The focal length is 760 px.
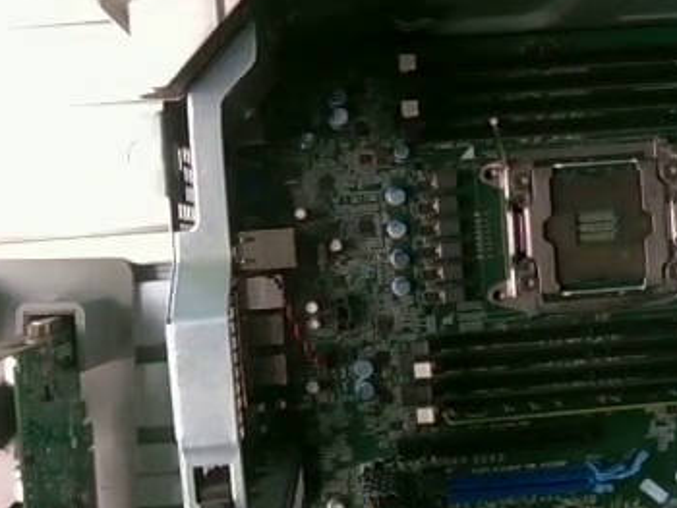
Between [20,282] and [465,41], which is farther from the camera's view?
[20,282]

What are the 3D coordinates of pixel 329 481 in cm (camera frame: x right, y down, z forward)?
(-0.4, 10.6, 35.2)

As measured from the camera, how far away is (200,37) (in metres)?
0.205

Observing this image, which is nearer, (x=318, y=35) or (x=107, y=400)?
(x=318, y=35)

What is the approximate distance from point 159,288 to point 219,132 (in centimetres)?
17.1

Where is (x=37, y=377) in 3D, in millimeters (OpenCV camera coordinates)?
(-118, 49, 300)

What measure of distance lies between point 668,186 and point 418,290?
12.4 centimetres

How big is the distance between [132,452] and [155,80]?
8.77 inches

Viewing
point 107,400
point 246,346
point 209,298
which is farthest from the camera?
point 107,400

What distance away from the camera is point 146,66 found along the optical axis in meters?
0.208

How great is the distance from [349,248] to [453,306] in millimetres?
55

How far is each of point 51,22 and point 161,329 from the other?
6.20 inches

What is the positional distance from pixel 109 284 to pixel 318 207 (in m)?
0.108

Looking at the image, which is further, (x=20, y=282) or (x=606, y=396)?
(x=20, y=282)

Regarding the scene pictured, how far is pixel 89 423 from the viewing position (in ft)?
1.152

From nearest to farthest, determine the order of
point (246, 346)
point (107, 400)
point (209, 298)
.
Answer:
point (209, 298) → point (246, 346) → point (107, 400)

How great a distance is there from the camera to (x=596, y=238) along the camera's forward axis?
34.6 cm

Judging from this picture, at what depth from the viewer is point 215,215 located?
0.715ft

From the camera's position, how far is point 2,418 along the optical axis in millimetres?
363

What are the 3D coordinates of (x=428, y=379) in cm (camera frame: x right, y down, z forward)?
(4.0, 5.6, 33.8)

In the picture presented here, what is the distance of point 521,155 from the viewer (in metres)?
0.348

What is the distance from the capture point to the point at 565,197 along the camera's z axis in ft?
1.137

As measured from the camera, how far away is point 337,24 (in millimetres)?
318
